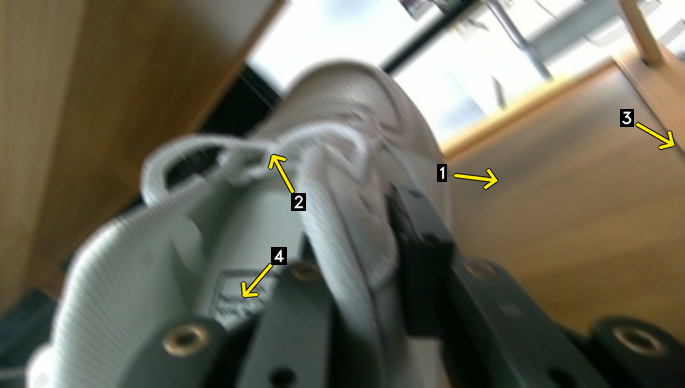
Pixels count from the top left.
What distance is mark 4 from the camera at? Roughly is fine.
About 0.11m.
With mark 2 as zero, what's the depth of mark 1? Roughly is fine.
About 0.08m.
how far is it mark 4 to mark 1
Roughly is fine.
About 0.18m.
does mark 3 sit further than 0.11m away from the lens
Yep.
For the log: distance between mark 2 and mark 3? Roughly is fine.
About 0.18m.
